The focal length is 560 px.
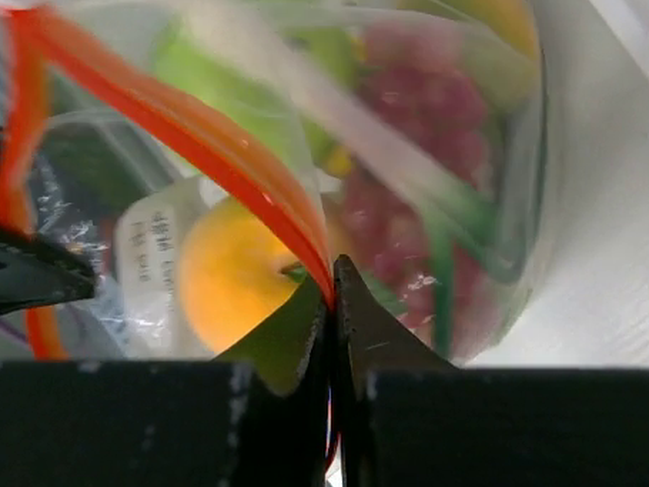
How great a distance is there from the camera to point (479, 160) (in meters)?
0.306

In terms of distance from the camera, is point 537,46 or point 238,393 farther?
point 537,46

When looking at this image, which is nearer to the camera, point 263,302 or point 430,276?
point 263,302

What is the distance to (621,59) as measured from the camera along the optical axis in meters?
0.278

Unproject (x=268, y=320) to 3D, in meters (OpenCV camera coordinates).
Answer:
(-0.011, 0.014, 0.107)

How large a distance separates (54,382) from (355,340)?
2.53 inches

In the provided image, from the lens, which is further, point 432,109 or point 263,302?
point 432,109

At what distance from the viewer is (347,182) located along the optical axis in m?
0.261

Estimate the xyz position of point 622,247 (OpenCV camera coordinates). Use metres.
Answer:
(0.158, 0.002, 0.296)

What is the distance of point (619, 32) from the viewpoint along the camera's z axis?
20.9 centimetres

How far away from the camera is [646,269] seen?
0.293 metres

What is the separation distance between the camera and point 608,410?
1.34 inches

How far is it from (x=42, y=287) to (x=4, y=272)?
14 mm

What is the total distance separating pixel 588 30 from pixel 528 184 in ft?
0.279

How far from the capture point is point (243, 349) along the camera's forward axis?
3.68 inches

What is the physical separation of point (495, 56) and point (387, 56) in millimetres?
61

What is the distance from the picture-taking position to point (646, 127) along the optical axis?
0.279 m
